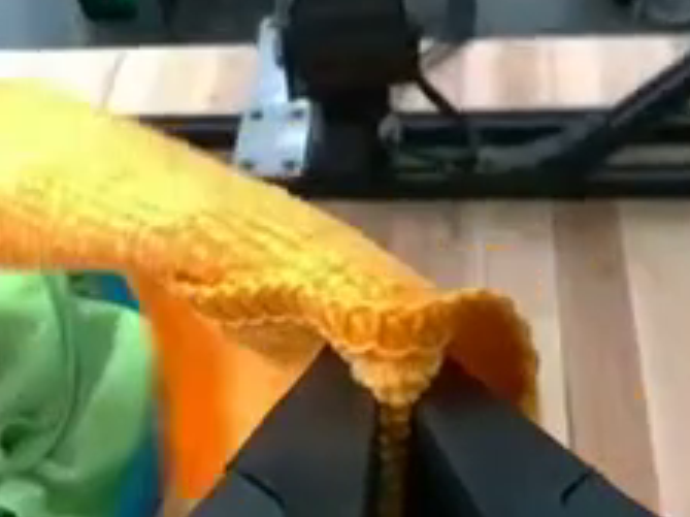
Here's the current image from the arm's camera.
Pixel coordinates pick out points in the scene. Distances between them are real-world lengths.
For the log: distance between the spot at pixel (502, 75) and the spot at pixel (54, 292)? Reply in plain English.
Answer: A string stretched from the spot at pixel (502, 75) to the spot at pixel (54, 292) would measure 40.0 centimetres.
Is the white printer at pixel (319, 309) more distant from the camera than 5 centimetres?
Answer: I can't see the white printer here.
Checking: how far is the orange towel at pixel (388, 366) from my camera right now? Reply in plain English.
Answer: The orange towel at pixel (388, 366) has a depth from the camera of 9.5 centimetres.
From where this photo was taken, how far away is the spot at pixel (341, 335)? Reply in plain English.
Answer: Looking through the camera, the spot at pixel (341, 335) is about 10.0 centimetres away.
